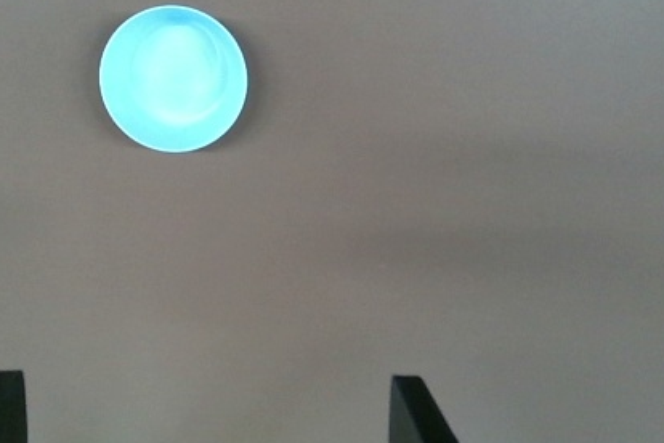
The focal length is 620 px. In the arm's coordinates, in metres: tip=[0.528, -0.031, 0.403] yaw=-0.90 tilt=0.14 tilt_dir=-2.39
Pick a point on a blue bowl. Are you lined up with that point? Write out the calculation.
Blue bowl: pixel (174, 68)
Going straight down, the gripper lands at: (231, 123)
Error right in the image ≈ -0.050 m
Error up in the image ≈ 0.042 m
Image right, in the arm's axes = (cos(yaw), sin(yaw)) = (cos(-0.90), sin(-0.90)) = (0.622, -0.783)
Image up, in the arm's axes = (-sin(yaw), cos(yaw)) = (0.783, 0.622)
Move = error right × image right + error up × image up = -0.050 × (0.622, -0.783) + 0.042 × (0.783, 0.622) = (0.002, 0.065) m
Goal = tip + move = (0.528, -0.031) + (0.002, 0.065) = (0.530, 0.034) m
Length of the move = √(0.002² + 0.065²) = 0.065 m
Lined up (within 0.02 m)? 0.065 ≥ 0.02, so no
